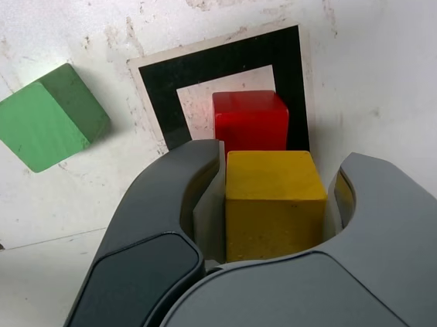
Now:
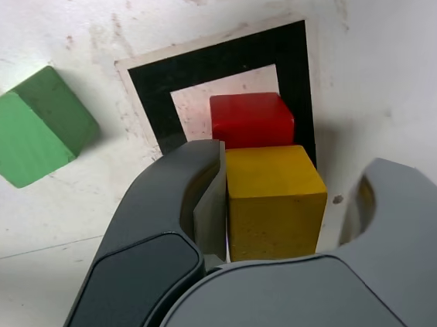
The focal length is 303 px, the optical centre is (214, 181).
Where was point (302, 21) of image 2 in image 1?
[296, 26]
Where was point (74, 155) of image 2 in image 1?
[89, 143]
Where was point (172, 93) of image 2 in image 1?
[178, 90]
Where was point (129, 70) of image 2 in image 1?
[140, 68]
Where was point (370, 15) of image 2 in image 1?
[355, 22]
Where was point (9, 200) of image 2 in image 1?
[22, 191]
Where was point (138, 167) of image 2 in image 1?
[144, 160]
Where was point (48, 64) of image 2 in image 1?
[67, 62]
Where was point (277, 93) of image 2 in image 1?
[273, 91]
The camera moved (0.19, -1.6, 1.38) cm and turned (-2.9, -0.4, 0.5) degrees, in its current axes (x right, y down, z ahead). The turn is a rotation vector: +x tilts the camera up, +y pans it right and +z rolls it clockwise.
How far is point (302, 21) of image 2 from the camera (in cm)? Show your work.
Same point in image 1: (296, 26)
Lens distortion: small
Corrected for the turn = (296, 26) rotated by (2.9, 0.4, -0.5) degrees = (299, 5)
Disparity in y = 5 - 21 = -16 px
Pixels from centre = 5 - 181 = -176 px
Depth = (focal length * move down - pixels from centre * move ahead) / disparity = (303 * (-1.6) - (-176) * 1.38) / (-16) = (-484.8 - (-242.88)) / (-16) = -241.92 / (-16) = 15.1 cm
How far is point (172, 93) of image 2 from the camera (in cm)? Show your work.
Same point in image 1: (178, 90)
Lens distortion: small
Corrected for the turn = (178, 90) rotated by (2.9, 0.4, -0.5) degrees = (179, 73)
Disparity in y = 73 - 93 = -20 px
Pixels from centre = 73 - 181 = -108 px
Depth = (focal length * move down - pixels from centre * move ahead) / disparity = (303 * (-1.6) - (-108) * 1.38) / (-20) = (-484.8 - (-149.04)) / (-20) = -335.76 / (-20) = 16.8 cm
